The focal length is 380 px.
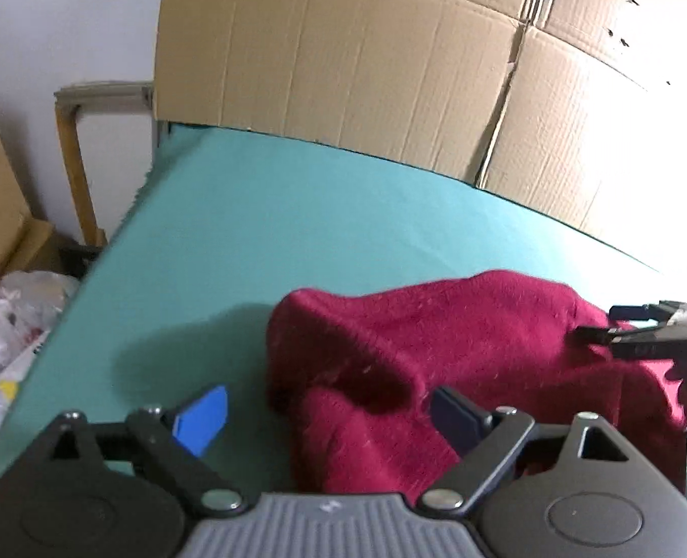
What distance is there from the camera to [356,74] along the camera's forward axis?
40.0cm

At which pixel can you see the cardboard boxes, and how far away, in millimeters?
(625,129), 371 millimeters

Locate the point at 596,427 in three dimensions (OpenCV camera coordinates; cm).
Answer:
(6.8, 3.8, 7.9)

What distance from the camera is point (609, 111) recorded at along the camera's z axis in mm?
363

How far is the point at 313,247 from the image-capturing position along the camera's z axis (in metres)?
0.32

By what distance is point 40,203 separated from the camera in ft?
2.21

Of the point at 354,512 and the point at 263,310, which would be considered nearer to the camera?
the point at 354,512

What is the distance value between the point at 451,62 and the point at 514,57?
0.258 feet

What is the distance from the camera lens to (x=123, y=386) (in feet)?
0.64

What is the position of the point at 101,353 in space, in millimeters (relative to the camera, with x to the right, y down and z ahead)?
(-156, 46, 205)

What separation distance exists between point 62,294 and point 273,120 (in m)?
0.43

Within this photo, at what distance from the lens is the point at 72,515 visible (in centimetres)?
4.3

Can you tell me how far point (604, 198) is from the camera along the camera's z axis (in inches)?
17.07

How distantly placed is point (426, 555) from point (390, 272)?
0.27 m

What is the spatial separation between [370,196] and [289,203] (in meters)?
0.09

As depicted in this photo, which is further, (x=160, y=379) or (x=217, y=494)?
(x=160, y=379)

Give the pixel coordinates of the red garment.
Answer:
[447, 346]

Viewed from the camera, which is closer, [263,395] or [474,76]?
[263,395]

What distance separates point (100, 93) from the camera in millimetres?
485

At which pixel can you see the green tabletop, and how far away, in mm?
(271, 225), 327 mm
